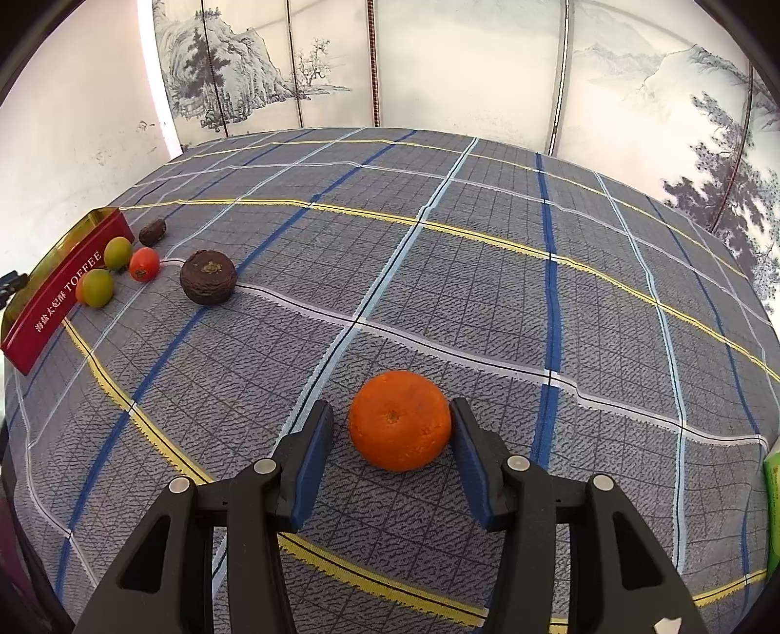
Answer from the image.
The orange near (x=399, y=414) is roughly 3.6 cm across.
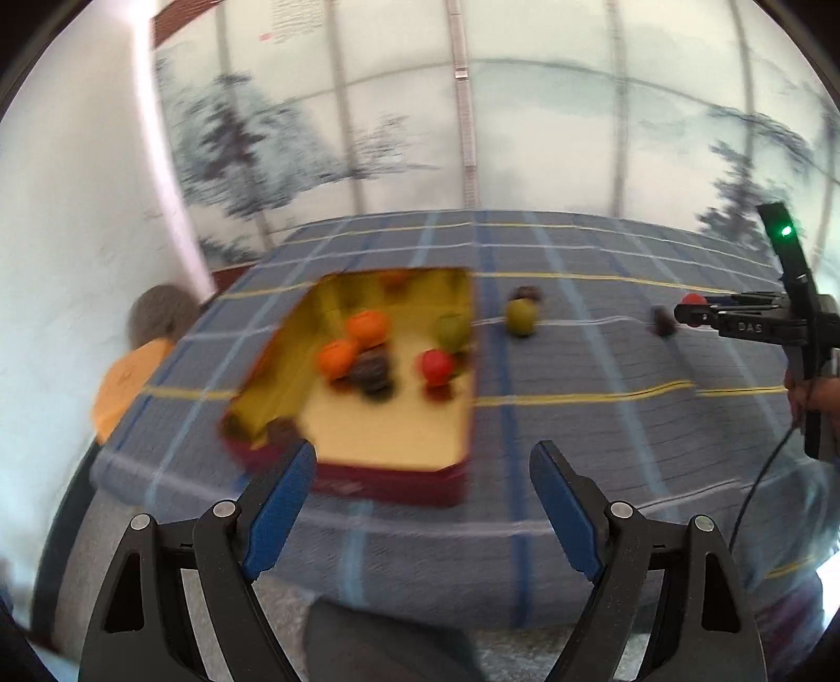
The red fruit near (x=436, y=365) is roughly 2.8 cm across.
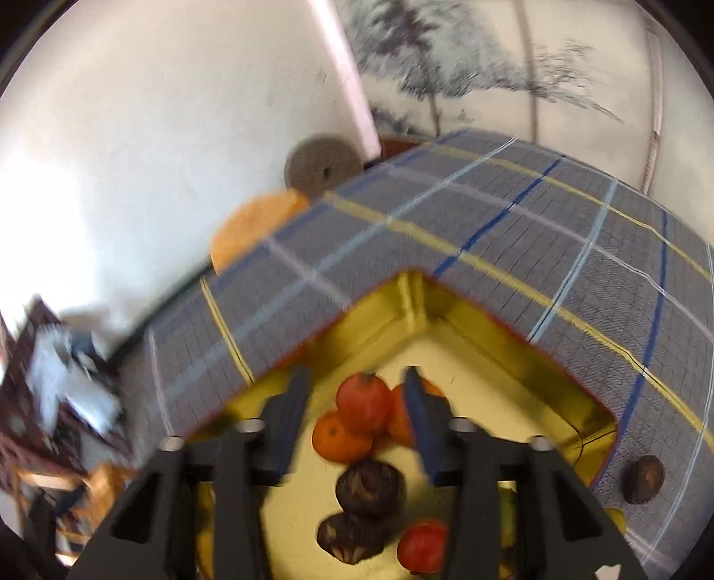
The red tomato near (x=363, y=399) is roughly 3.0 cm across.
